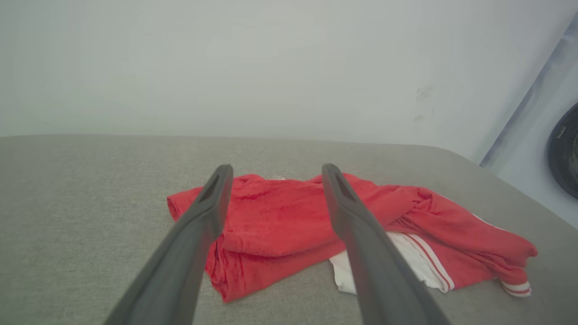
1. How long would a straight line from the surface at <49, 167> to the garment near <277, 222> be?
31.7 cm
2. What depth does the camera see the garment near <277, 222> at?
24.3 cm
3. How far is the surface at <165, 282> away from the surface at <69, 142>?
44.7 cm
